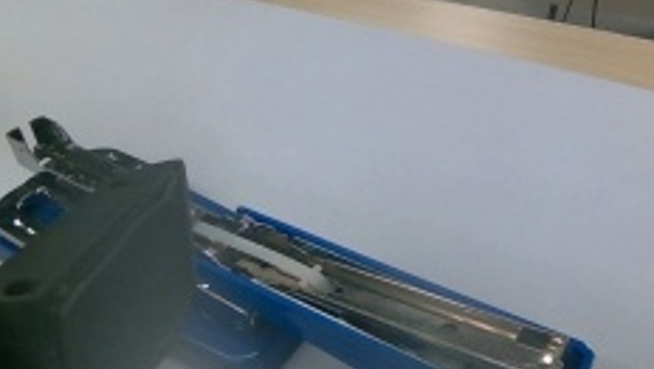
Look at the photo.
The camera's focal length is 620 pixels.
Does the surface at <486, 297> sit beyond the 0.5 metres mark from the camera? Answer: Nope
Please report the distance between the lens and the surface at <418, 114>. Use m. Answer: 0.287
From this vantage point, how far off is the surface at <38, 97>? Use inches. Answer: 13.4
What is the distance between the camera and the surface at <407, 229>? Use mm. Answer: 228
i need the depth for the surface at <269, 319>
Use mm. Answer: 182
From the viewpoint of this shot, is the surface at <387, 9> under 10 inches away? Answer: Nope
